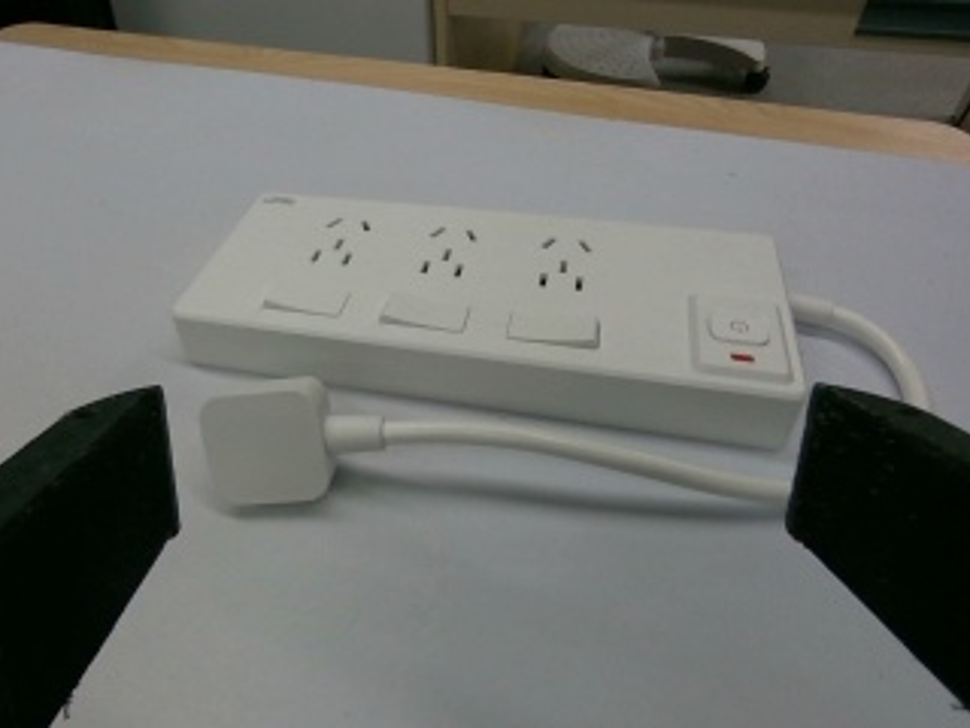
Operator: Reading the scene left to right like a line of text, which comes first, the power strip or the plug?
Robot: The plug.
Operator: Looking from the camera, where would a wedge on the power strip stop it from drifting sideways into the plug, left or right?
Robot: Left.
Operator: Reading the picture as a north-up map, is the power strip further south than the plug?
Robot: No.
